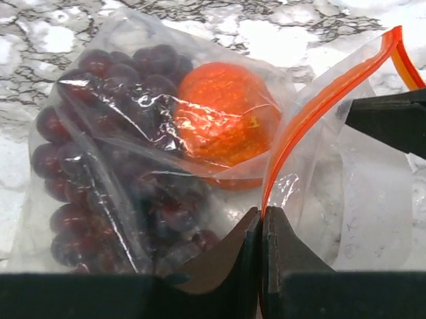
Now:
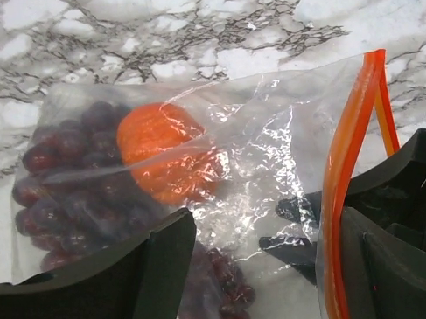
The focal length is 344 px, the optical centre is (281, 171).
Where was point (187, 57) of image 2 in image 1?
[204, 19]
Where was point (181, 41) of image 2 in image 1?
[200, 0]
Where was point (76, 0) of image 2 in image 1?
out of view
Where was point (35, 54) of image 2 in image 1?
out of view
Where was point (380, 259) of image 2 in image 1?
on the gripper
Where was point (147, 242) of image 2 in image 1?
on the gripper
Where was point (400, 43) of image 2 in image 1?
out of view
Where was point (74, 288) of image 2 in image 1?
on the gripper
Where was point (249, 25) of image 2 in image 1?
out of view
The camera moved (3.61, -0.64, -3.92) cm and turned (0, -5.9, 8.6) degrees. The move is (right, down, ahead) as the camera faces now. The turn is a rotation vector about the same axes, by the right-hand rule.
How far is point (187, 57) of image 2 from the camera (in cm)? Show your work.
Match in image 1: (204, 19)
Lens distortion: small
Corrected for the turn = (204, 19) rotated by (0, 5.9, -8.6) degrees = (219, 32)
Disparity in x = 219 - 187 = 32 px
Pixels from centre = 219 - 281 = -62 px
Depth = (focal length × move right - pixels from centre × move ahead) / disparity = (344 × 3.61 - (-62) × (-3.92)) / 32 = (1241.84 - 243.04) / 32 = 998.8 / 32 = 31.2 cm
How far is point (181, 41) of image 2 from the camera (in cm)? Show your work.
Match in image 1: (200, 0)
Lens distortion: small
Corrected for the turn = (200, 0) rotated by (0, 5.9, -8.6) degrees = (213, 15)
Disparity in x = 213 - 181 = 32 px
Pixels from centre = 213 - 281 = -68 px
Depth = (focal length × move right - pixels from centre × move ahead) / disparity = (344 × 3.61 - (-68) × (-3.92)) / 32 = (1241.84 - 266.56) / 32 = 975.28 / 32 = 30.5 cm
